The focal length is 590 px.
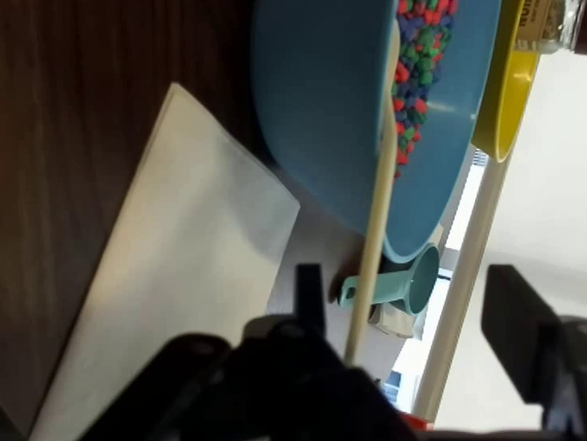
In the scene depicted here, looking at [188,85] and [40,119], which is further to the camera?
[188,85]

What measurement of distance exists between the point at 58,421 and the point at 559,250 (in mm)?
1020

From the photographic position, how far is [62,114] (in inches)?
6.19

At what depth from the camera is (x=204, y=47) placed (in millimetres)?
205

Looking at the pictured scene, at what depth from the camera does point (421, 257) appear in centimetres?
47.6

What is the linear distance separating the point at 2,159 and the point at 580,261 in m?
1.06

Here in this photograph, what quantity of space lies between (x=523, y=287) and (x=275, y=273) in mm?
166

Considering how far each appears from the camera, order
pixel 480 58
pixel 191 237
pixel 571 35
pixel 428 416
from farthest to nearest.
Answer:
pixel 428 416 → pixel 571 35 → pixel 480 58 → pixel 191 237

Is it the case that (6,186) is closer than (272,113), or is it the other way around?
(6,186)

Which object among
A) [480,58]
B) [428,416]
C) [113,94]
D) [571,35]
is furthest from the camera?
[428,416]

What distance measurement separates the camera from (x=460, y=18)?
313 millimetres

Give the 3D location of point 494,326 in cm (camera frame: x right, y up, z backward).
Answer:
(5.4, -2.9, -15.8)

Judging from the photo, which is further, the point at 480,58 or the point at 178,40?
the point at 480,58

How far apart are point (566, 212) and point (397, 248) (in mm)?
913

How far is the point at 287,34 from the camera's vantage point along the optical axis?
20.5 centimetres

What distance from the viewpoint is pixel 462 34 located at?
0.32 m

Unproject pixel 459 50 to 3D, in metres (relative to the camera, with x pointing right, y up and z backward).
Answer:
(0.089, 0.091, -0.319)

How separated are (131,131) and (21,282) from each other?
0.06 metres

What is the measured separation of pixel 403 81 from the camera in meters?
0.28

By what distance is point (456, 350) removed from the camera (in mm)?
1034

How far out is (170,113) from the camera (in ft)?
0.64

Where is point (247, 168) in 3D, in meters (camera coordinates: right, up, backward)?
(-0.019, 0.021, -0.246)

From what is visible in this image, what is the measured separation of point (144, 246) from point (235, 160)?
0.06 meters
